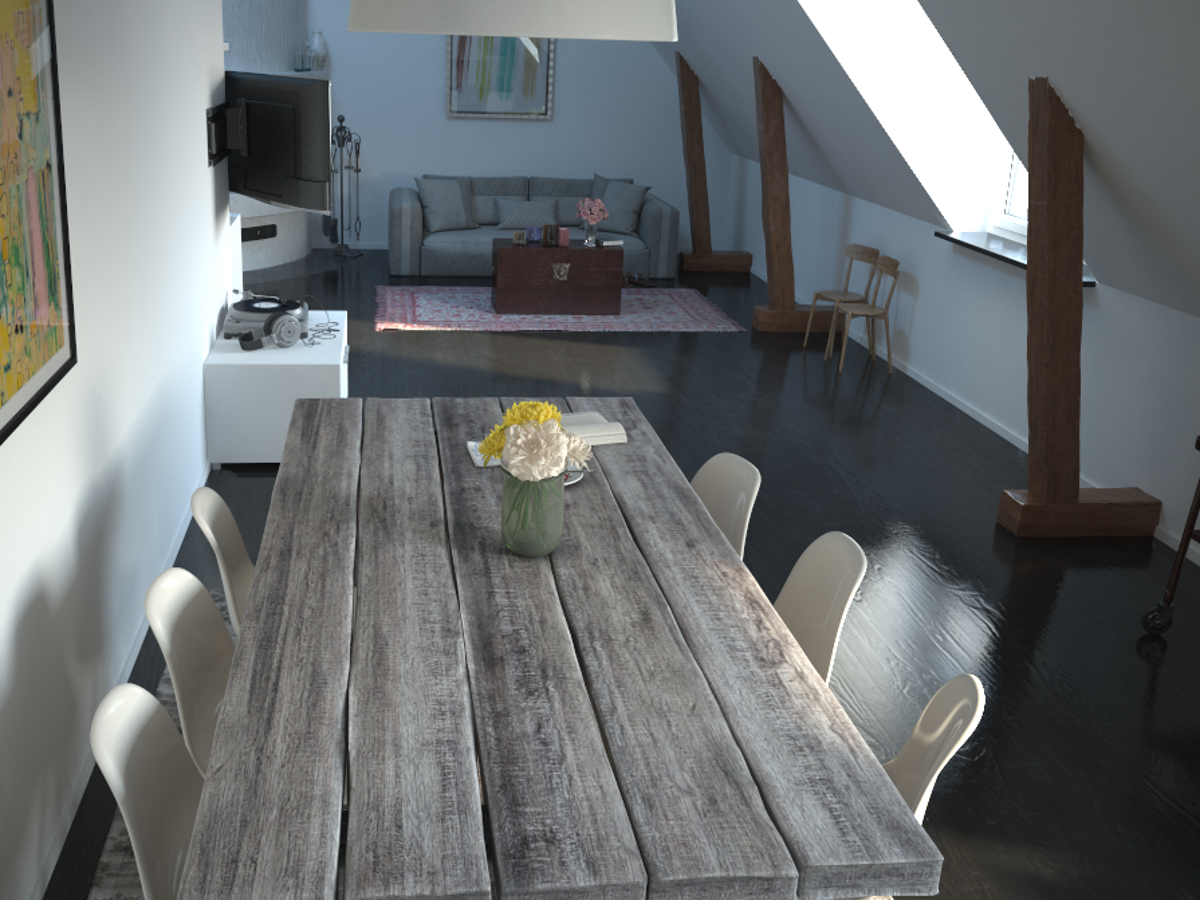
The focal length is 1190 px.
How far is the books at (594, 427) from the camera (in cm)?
367.0
